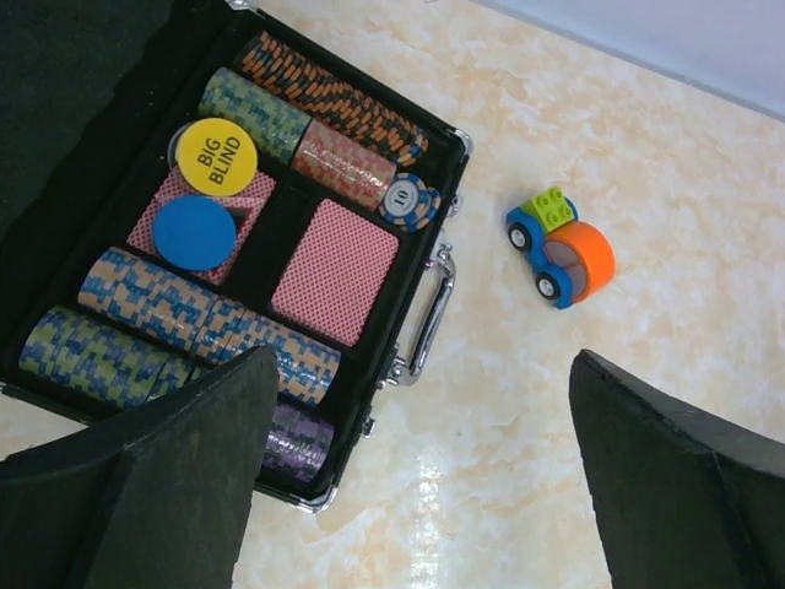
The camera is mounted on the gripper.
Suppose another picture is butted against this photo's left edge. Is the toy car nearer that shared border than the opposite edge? no
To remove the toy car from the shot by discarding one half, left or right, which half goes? right
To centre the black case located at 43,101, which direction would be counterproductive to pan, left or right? right
